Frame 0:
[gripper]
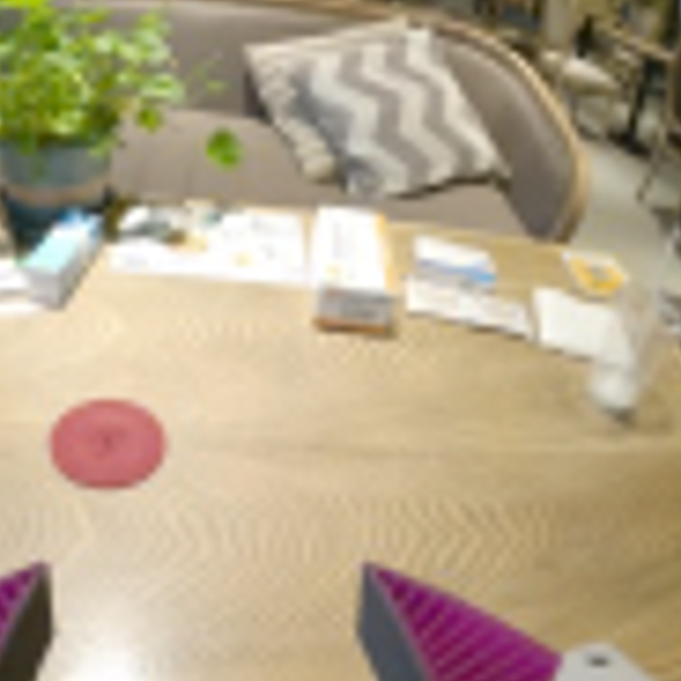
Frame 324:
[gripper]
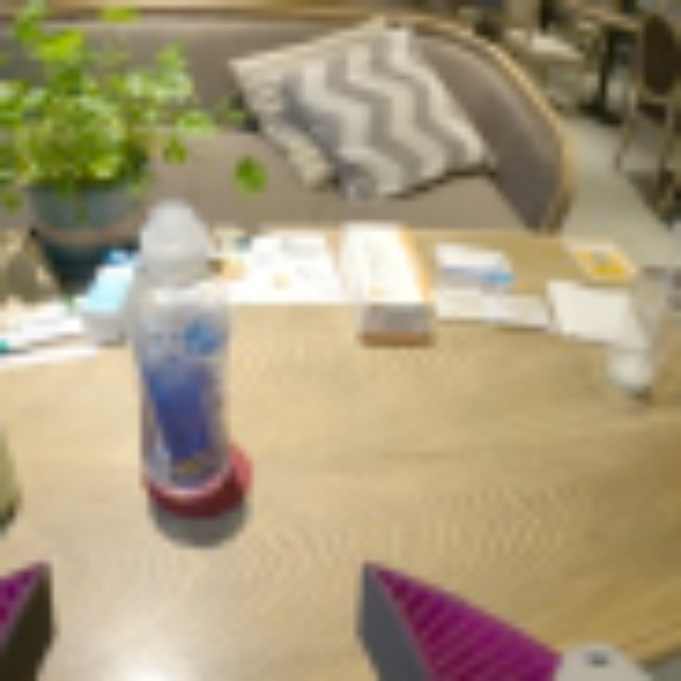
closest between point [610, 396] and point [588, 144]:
point [610, 396]
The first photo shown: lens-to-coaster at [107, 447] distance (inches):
18.3
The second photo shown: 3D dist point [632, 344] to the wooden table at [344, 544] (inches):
15.8
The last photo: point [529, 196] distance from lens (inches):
57.5
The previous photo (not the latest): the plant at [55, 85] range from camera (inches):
21.7
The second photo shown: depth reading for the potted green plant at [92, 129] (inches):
23.2
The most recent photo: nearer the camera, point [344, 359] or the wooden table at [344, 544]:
wooden table at [344, 544]
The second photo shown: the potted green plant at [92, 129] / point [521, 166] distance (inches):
45.0
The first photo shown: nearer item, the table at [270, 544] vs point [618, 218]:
table at [270, 544]
